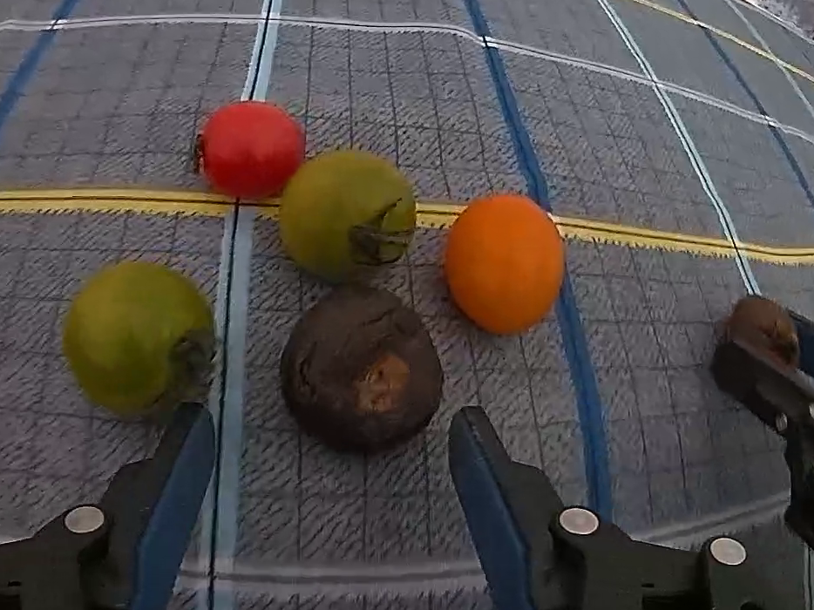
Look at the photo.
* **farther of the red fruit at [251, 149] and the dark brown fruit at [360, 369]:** red fruit
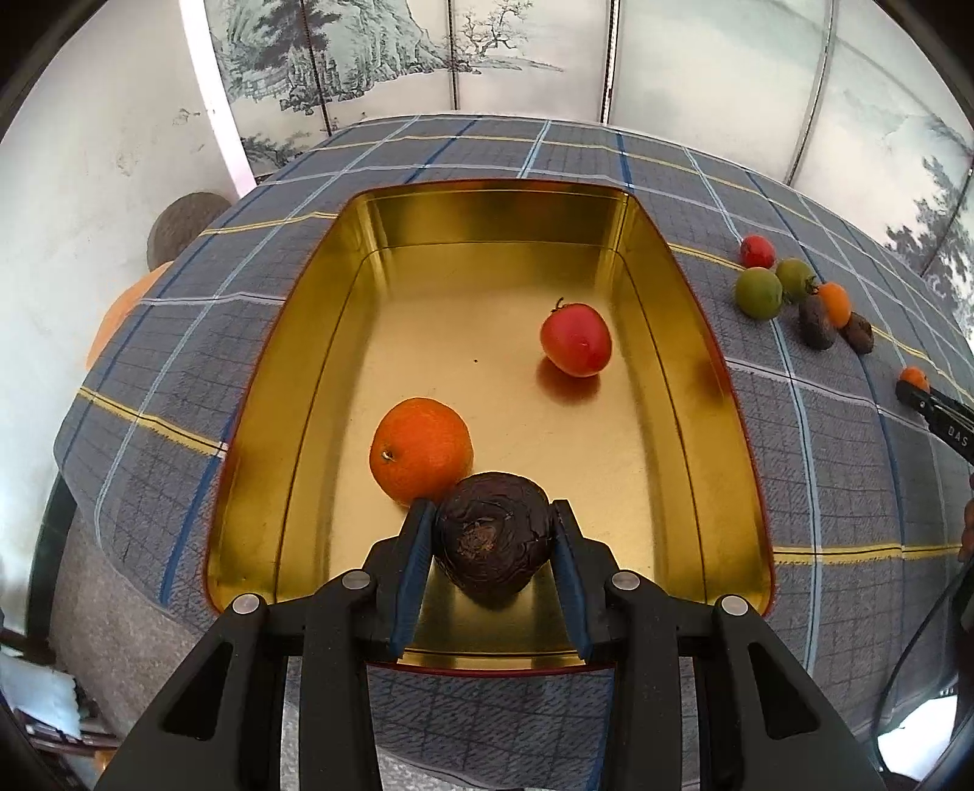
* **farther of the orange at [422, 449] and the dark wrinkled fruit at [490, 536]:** orange
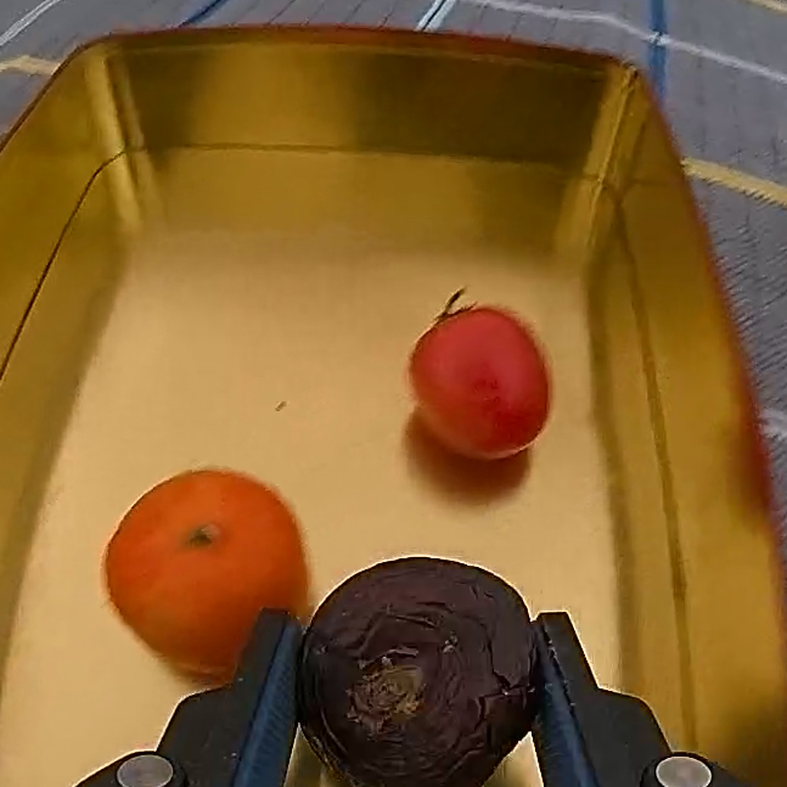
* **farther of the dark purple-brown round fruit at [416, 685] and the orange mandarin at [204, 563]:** orange mandarin
